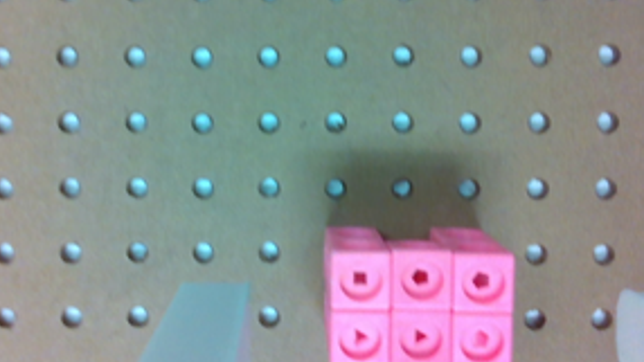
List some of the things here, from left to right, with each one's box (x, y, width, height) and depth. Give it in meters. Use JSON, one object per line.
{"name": "pink plastic cube block", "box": [324, 227, 57, 52], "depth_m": 0.253}
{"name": "pink plastic cube block", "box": [327, 236, 65, 74], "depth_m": 0.224}
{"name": "pink plastic cube block", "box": [387, 241, 66, 69], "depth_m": 0.225}
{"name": "pink plastic cube block", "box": [453, 241, 63, 72], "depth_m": 0.224}

